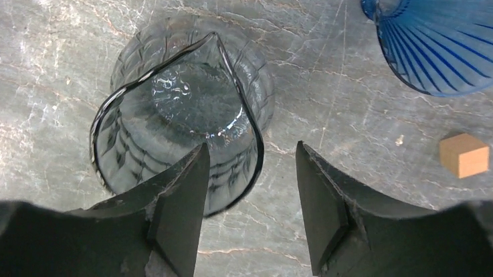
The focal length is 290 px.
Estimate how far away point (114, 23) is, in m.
0.19
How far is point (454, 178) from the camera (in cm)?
27.4
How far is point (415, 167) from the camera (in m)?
0.26
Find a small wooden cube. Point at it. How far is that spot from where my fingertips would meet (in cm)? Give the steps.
Where the fingertips would meet: pixel (252, 150), depth ≈ 15.0 cm
Small wooden cube: pixel (464, 152), depth ≈ 23.4 cm
Forward = object depth − fingertip depth = 23.4 − 15.0 = 8.4 cm
Right of the fingertips ≈ 17.2 cm
Down from the fingertips ≈ 1.2 cm
Total distance = √(forward² + right² + down²) = √(8.4² + 17.2² + 1.2²) = 19.2 cm
